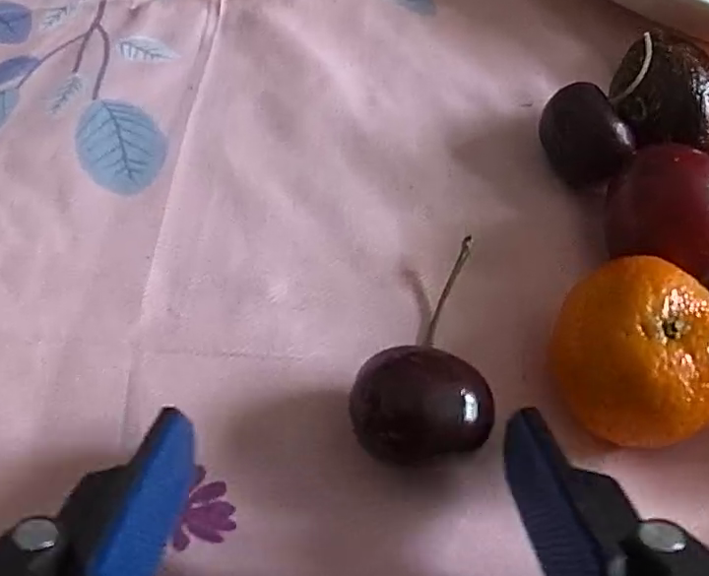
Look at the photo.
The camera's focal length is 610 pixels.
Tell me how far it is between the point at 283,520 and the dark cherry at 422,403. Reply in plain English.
approx 4.0 centimetres
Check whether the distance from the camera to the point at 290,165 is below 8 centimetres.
no
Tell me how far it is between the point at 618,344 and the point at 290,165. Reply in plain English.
Approximately 10.4 centimetres.
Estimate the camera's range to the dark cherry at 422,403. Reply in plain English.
11.7 centimetres.
